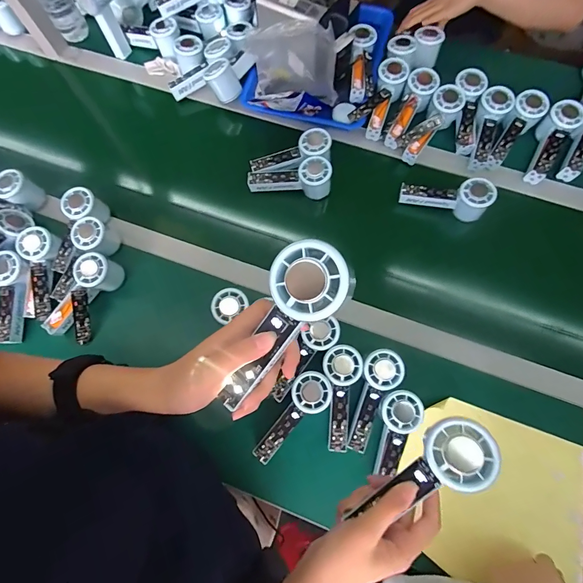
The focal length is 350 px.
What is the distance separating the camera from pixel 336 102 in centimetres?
68.5

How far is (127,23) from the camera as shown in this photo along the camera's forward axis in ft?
2.49

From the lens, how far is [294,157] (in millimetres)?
633

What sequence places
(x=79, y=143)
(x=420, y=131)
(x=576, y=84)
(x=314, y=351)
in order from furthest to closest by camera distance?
(x=79, y=143)
(x=576, y=84)
(x=420, y=131)
(x=314, y=351)

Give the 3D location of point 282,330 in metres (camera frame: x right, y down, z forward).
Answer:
(-0.007, 0.030, 0.266)

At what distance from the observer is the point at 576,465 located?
499mm

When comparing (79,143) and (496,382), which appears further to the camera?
(79,143)

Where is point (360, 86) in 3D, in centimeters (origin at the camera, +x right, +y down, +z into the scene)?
(13.4, -39.9, 67.2)

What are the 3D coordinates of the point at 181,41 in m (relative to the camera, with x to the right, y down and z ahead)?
(-0.214, -0.486, 0.674)

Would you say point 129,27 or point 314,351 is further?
point 129,27

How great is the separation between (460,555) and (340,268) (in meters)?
0.49

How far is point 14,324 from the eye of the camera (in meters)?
0.58

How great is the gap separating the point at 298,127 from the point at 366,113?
134 millimetres

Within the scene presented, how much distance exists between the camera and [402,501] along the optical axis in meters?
0.30

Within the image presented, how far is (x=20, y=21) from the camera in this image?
73.8 centimetres

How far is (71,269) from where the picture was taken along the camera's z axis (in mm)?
588

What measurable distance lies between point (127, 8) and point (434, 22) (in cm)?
63.4

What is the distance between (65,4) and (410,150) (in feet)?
2.50

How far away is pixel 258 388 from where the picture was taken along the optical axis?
29.2cm

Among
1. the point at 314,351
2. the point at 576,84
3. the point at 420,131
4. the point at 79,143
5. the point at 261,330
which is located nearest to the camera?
the point at 261,330

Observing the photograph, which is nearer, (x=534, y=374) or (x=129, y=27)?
(x=534, y=374)

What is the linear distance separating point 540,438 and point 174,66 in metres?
0.94

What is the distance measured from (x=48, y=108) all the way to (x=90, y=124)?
15.0 cm
